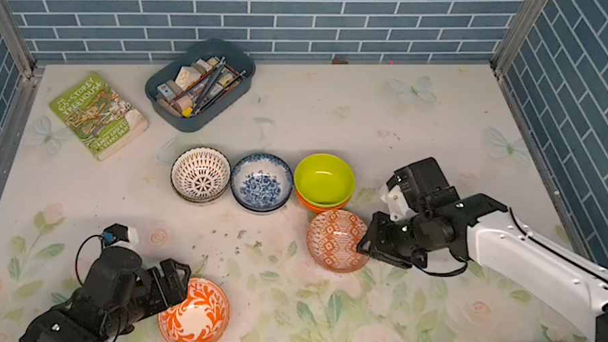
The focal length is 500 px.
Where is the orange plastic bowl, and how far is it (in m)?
(311, 206), 0.915 m
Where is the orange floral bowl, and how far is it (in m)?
(198, 323), 0.828 m
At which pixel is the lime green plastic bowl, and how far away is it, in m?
(323, 181), 0.985 m
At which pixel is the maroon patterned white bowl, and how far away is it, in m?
(199, 174), 0.995 m
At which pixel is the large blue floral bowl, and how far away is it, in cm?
(261, 182), 98.7 cm
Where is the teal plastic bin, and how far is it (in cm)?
(210, 82), 116.0 cm
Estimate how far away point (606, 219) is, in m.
0.919
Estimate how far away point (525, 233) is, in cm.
57.3
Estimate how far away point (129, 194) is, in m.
0.998
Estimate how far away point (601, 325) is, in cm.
43.6
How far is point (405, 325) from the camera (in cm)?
84.2
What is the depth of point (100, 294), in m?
0.628
